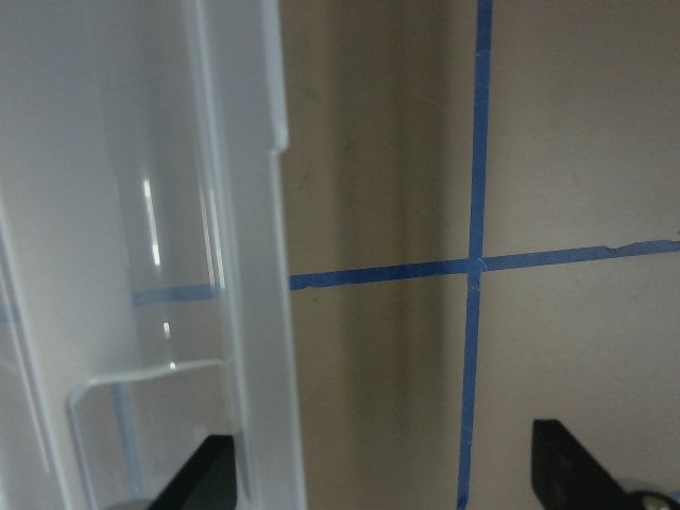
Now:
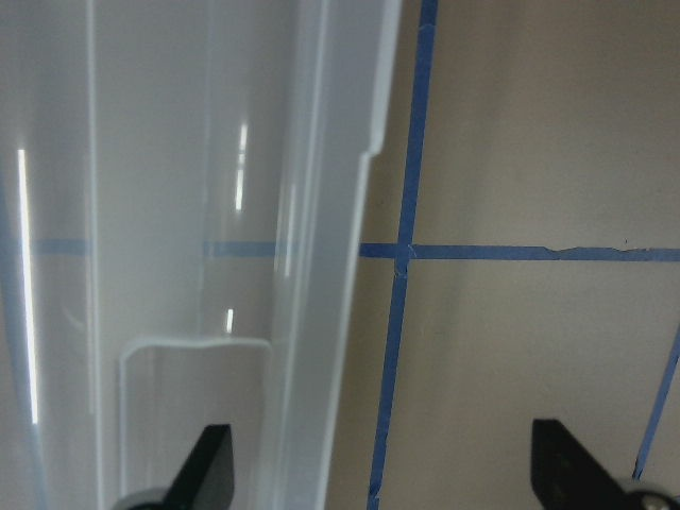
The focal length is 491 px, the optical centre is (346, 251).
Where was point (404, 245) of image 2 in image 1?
[475, 260]
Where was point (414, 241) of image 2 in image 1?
[484, 254]
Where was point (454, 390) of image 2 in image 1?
[531, 395]
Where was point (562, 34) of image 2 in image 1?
[605, 45]
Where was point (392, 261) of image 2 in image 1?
[465, 276]
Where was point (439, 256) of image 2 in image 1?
[508, 266]
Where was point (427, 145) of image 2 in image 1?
[490, 161]
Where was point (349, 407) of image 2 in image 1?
[433, 423]
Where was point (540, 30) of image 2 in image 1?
[584, 43]
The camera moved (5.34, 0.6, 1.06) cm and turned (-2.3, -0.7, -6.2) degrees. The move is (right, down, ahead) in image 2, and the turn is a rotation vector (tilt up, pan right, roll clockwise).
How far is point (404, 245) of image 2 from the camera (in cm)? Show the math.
Match in image 1: (475, 260)
Lens distortion: small
Corrected for the turn = (475, 260) rotated by (2.3, 0.7, 6.2) degrees = (481, 255)
Shift in x = 481 − 404 = 77 px
Pixels from centre = 481 − 346 = 135 px
Depth = (focal length × move right − pixels from centre × move ahead) / shift = (491 × 5.34 − 135 × 1.06) / 77 = (2621.94 − 143.1) / 77 = 2478.84 / 77 = 32.2 cm
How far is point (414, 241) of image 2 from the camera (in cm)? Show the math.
Match in image 1: (484, 254)
Lens distortion: small
Corrected for the turn = (484, 254) rotated by (2.3, 0.7, 6.2) degrees = (490, 250)
Shift in x = 490 − 414 = 76 px
Pixels from centre = 490 − 346 = 144 px
Depth = (focal length × move right − pixels from centre × move ahead) / shift = (491 × 5.34 − 144 × 1.06) / 76 = (2621.94 − 152.64) / 76 = 2469.3 / 76 = 32.5 cm
